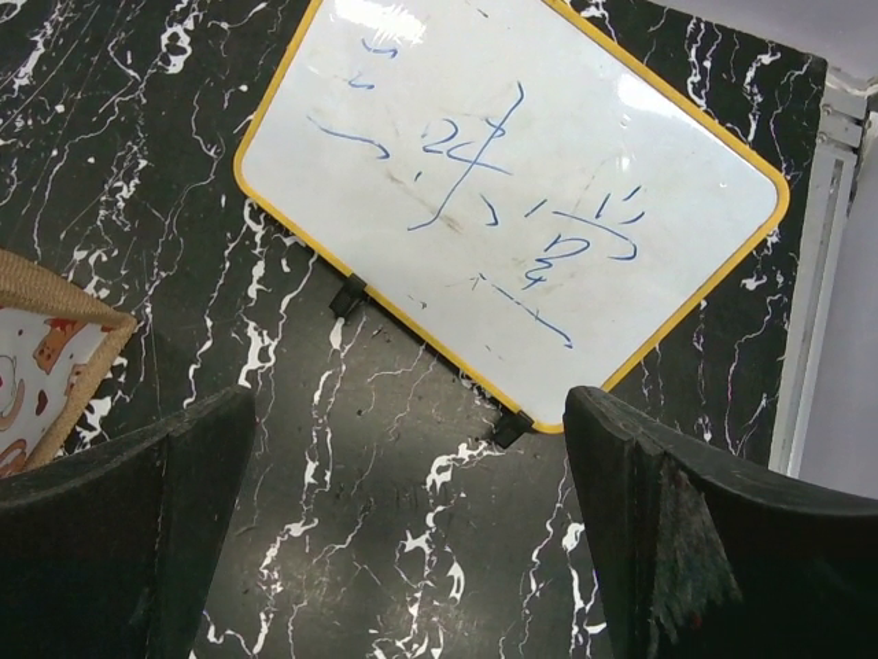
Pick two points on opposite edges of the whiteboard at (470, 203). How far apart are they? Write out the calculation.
True span: about 20.9 cm
Opposite edges: (387, 307), (605, 37)
Span in pixels = sqrt((605 - 387)^2 + (307 - 37)^2) = 347 px
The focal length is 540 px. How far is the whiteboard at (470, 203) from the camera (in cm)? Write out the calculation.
Distance from the camera = focal length * true span / span in pixels = 540 * 20.9 / 347 = 32.5 cm
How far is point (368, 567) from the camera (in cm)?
37.1
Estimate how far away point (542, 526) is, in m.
0.387
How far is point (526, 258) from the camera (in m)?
0.341
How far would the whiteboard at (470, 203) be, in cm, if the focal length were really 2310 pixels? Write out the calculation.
Distance from the camera = focal length * true span / span in pixels = 2310 * 20.9 / 347 = 139.1 cm
